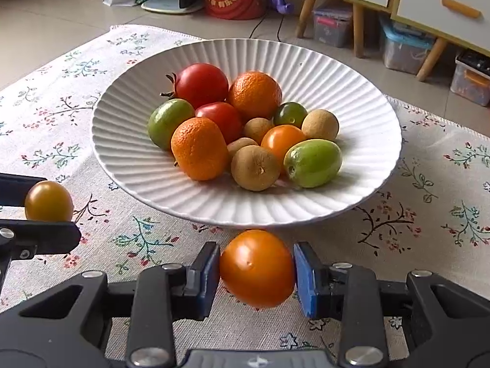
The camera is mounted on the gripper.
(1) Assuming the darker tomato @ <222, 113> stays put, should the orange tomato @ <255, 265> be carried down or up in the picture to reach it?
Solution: Up
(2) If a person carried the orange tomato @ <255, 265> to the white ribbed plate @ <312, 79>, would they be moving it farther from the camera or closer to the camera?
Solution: Farther
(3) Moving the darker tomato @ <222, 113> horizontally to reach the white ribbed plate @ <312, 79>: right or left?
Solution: Right
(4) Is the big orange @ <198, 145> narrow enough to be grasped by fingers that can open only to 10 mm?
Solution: No
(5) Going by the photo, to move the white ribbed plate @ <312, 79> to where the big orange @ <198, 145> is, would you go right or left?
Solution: Left
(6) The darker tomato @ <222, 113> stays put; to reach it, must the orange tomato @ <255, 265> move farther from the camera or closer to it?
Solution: Farther
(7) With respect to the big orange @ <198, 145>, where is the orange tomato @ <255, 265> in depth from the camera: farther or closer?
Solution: Closer
